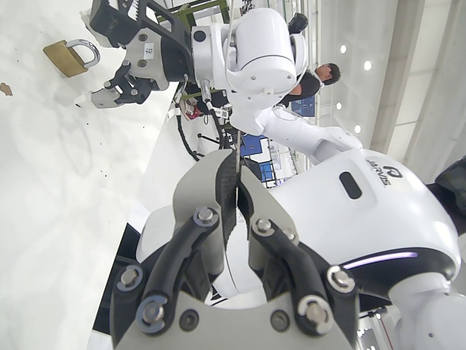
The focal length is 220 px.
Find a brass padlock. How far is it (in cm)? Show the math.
Pixel: (64, 59)
Edges: (67, 42), (79, 74)
Apparent span = √((79 - 67)² + (74 - 42)²) = 34 px
True span ≈ 4.1 cm
Depth = focal length × true span / apparent span = 220 × 4.1 / 34 = 26.5 cm
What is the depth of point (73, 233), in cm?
26.0
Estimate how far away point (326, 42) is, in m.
4.89
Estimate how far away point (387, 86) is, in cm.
434.5
